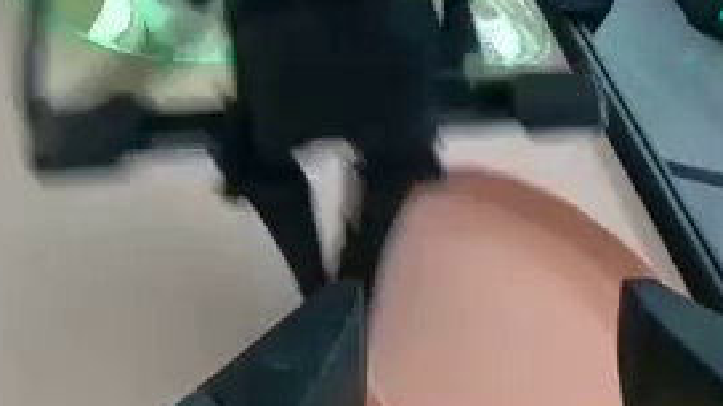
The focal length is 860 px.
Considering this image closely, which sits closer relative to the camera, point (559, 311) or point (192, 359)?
point (192, 359)

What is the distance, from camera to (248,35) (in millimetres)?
256

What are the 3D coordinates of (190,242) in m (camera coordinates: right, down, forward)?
(-0.071, 0.017, 0.366)

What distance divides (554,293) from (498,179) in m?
0.063

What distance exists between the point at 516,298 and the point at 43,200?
0.214 metres

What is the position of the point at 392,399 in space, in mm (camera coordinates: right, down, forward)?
(12, 74, 327)

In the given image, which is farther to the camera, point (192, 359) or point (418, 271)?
point (418, 271)

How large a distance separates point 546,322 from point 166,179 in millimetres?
188

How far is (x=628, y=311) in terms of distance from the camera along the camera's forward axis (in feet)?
0.327

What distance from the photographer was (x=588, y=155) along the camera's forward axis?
57.0cm

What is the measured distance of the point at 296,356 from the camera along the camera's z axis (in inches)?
3.27

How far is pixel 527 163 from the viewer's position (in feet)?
1.716

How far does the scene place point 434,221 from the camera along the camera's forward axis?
0.410 meters

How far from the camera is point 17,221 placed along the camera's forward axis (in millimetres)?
336

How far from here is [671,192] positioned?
54.9 centimetres

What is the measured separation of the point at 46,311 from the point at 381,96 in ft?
0.489

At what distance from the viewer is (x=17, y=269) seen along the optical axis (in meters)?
0.323

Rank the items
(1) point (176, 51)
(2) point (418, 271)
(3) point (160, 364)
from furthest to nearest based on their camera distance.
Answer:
(1) point (176, 51)
(2) point (418, 271)
(3) point (160, 364)

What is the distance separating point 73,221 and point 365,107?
14.8 centimetres

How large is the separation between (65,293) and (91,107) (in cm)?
8.6

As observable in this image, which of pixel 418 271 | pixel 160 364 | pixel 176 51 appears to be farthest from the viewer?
pixel 176 51

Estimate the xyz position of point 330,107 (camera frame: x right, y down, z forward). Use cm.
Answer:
(-0.9, -2.9, 26.1)
